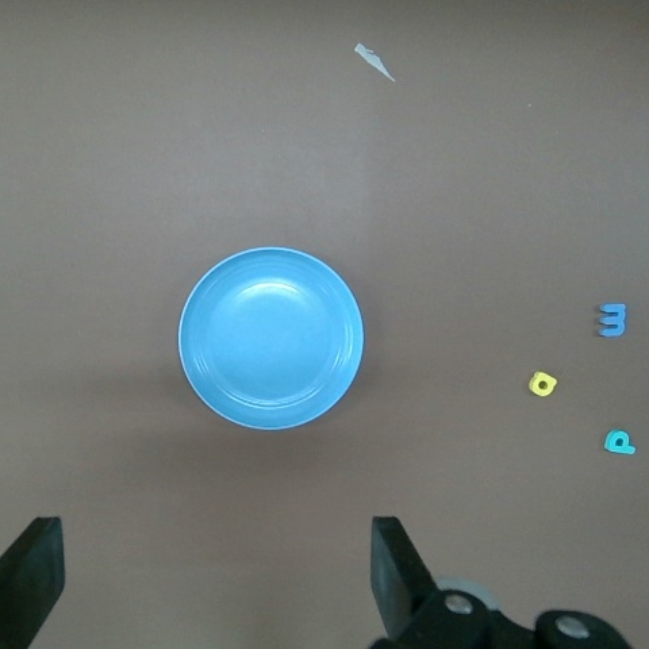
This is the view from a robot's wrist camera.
gripper tip distance to the blue plate at (271, 337):
41.7 cm.
